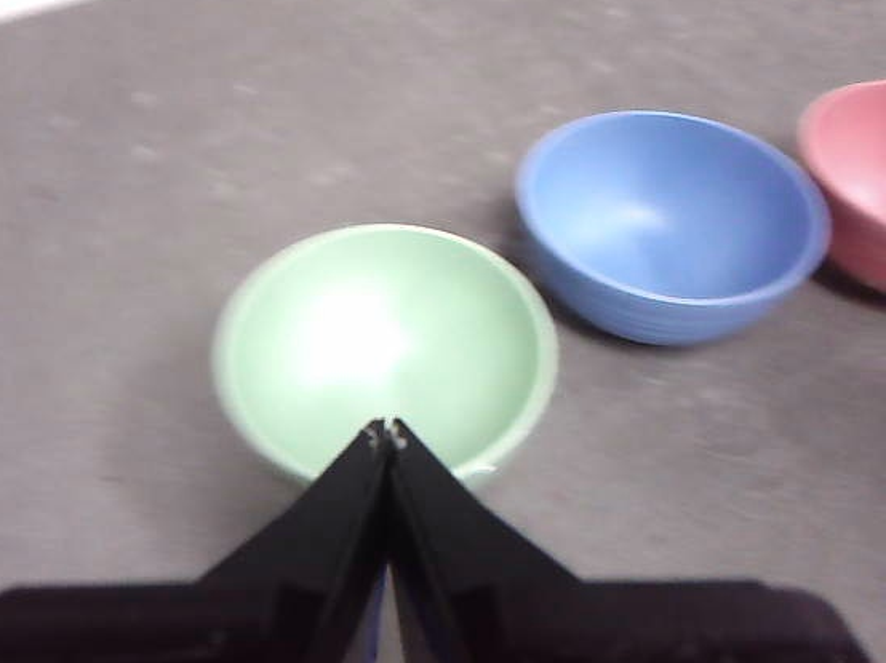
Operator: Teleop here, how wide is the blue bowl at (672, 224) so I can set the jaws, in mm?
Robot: Best guess: 149 mm.
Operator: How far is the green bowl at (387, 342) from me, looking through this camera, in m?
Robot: The green bowl at (387, 342) sits about 0.396 m away.
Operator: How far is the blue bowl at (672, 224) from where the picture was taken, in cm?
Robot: About 44.1 cm from the camera.
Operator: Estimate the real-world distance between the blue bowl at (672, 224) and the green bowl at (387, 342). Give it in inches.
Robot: 7.5 in
